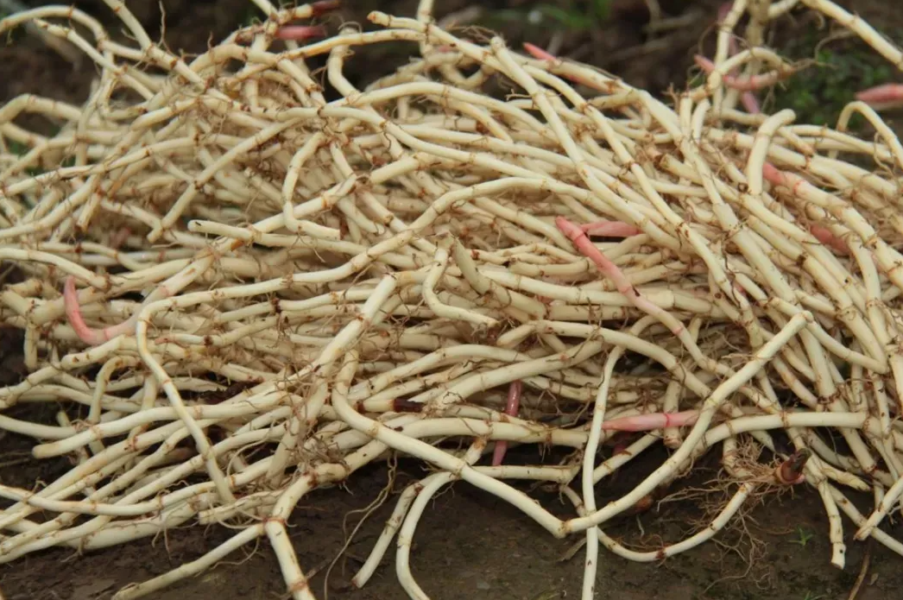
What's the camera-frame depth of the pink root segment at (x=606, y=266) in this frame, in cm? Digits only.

40.7

